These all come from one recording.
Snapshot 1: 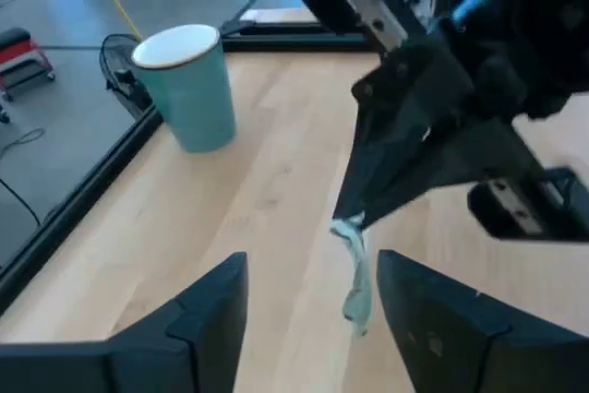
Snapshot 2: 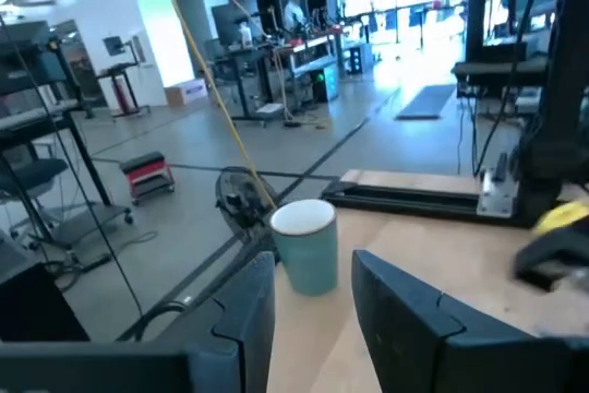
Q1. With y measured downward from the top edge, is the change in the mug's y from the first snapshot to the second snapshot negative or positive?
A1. positive

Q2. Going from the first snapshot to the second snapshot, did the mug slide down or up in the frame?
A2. down

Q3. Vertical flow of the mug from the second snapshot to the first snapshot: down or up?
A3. up

